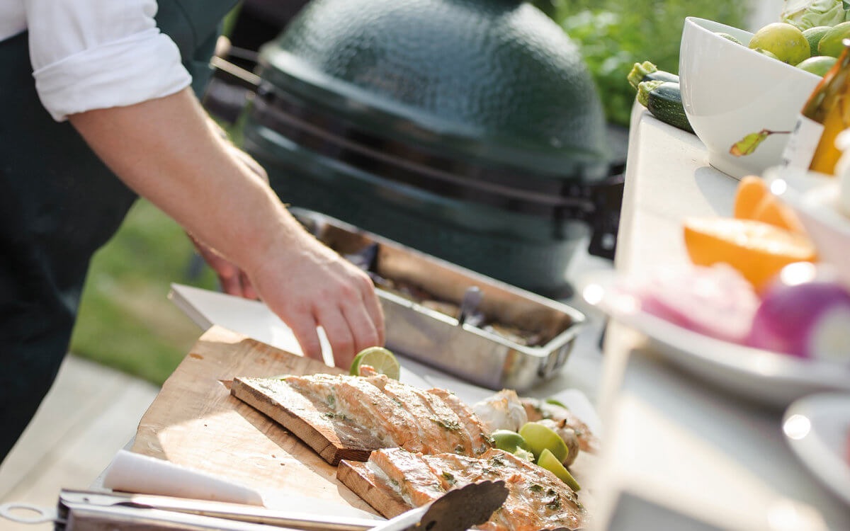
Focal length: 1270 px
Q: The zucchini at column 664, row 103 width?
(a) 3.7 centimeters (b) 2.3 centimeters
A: (a) 3.7 centimeters
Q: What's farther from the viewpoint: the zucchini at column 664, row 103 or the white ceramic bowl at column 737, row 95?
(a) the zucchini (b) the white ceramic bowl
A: (a) the zucchini
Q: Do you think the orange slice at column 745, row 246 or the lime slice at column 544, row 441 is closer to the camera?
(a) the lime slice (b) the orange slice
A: (b) the orange slice
